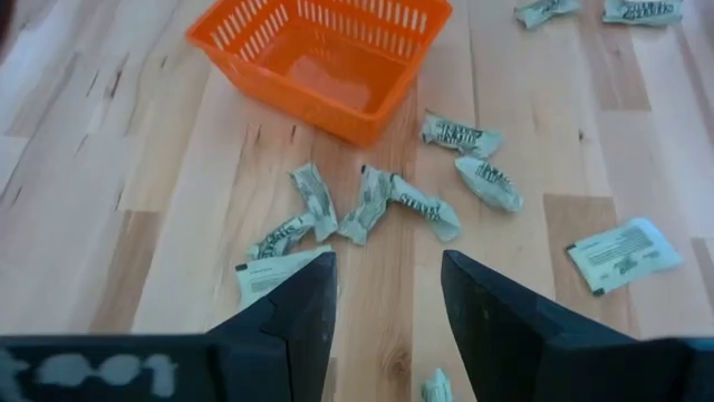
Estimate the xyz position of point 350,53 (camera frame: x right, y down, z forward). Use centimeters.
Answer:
(-0.7, -12.8, 30.6)

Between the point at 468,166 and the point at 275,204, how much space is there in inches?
5.33

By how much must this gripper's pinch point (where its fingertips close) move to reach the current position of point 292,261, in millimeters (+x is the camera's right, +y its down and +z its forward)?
(-52, 17, 119)

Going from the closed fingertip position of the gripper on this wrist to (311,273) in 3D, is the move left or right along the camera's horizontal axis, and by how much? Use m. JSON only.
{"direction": "left", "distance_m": 0.022}

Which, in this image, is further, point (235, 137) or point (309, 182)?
point (235, 137)

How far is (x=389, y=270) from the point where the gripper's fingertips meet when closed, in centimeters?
12.6

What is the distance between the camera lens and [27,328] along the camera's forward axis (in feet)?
0.746

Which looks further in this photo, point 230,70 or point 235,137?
point 235,137

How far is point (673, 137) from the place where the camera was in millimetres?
262

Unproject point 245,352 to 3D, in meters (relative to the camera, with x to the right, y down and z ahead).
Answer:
(-0.013, 0.017, 0.041)

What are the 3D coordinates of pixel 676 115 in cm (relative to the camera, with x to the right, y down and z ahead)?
(23.9, -6.7, 27.0)

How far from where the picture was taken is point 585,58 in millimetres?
295

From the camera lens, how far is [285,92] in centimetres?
23.9

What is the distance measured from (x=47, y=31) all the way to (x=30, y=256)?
0.224 meters

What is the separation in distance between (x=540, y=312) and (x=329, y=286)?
0.046 metres

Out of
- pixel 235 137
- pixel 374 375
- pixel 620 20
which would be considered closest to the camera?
pixel 374 375

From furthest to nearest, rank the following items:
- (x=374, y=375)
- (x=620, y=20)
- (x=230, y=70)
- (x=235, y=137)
1. (x=620, y=20)
2. (x=235, y=137)
3. (x=230, y=70)
4. (x=374, y=375)

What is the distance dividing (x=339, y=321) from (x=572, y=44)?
29.3 centimetres

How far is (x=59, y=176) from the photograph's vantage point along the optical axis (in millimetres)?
271

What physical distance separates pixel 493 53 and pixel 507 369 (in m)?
0.293

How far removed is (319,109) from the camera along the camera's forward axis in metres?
0.236

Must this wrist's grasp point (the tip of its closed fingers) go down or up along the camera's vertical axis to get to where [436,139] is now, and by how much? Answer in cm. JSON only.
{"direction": "up", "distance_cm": 6.6}

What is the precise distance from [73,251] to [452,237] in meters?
0.259

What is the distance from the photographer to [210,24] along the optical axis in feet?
0.832

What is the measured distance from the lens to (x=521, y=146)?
264mm

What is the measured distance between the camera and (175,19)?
333 mm

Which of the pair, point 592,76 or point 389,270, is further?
point 592,76
